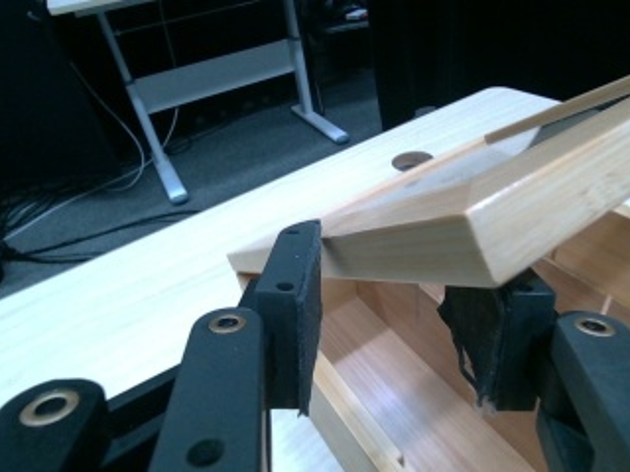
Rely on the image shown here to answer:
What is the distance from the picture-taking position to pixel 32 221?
1822 millimetres

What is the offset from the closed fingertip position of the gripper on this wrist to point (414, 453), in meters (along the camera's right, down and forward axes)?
(0.038, 0.116, 0.125)

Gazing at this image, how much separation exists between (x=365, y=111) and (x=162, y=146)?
1027 mm

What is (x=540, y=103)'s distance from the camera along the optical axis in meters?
0.570

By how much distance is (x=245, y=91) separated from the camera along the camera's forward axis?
7.860ft

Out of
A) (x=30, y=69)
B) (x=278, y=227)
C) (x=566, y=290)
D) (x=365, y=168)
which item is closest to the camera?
(x=566, y=290)

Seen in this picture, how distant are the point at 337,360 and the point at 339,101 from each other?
2.269m

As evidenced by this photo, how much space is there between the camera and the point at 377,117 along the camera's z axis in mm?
2158

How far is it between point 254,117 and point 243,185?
722 millimetres

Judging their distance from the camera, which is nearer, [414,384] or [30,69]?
[414,384]

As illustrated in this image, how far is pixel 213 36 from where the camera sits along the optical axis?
1.909 metres

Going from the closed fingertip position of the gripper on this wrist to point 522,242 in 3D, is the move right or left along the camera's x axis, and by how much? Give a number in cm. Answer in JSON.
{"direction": "right", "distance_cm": 1.7}

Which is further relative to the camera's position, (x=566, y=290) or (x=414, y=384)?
(x=414, y=384)

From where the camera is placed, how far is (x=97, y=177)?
6.624 ft

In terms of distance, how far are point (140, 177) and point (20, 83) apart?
1.810 ft

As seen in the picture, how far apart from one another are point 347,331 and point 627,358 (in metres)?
0.259

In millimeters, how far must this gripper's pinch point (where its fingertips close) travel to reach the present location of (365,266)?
9

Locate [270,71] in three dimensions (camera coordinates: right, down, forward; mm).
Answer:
(-211, -793, 2081)

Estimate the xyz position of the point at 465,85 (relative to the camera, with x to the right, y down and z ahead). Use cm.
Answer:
(56.6, -56.6, 156.3)

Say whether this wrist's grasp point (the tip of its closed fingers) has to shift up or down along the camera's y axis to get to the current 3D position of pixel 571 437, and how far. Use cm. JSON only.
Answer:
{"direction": "down", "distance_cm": 2.4}

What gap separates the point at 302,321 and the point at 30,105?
1.948 m

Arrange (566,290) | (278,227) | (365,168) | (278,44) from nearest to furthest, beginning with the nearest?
(566,290) < (278,227) < (365,168) < (278,44)

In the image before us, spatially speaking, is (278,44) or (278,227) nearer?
(278,227)

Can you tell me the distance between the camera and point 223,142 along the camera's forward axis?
216.7 centimetres

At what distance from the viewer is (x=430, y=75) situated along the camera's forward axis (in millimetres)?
1707

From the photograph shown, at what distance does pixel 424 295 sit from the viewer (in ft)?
0.790

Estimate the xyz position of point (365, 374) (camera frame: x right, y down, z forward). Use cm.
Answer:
(3.4, 9.3, 28.4)
